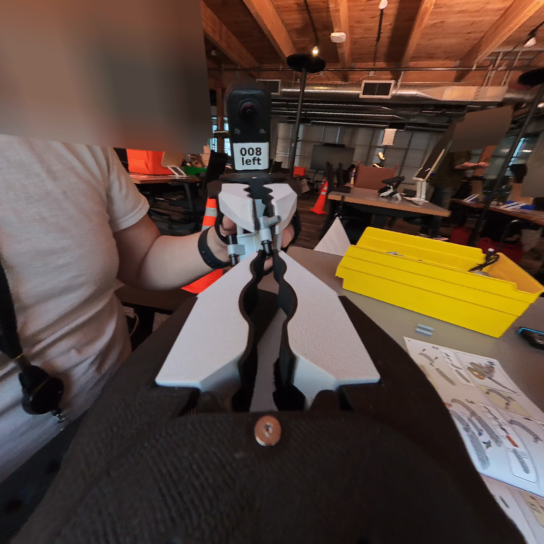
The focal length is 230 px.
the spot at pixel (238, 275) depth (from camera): 108 millimeters.
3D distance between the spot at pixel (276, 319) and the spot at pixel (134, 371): 307 millimeters.
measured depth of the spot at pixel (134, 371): 67 millimeters.
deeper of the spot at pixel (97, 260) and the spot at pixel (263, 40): The spot at pixel (263, 40).
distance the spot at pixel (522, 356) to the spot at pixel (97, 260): 610 millimeters.
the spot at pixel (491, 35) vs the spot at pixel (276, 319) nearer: The spot at pixel (276, 319).
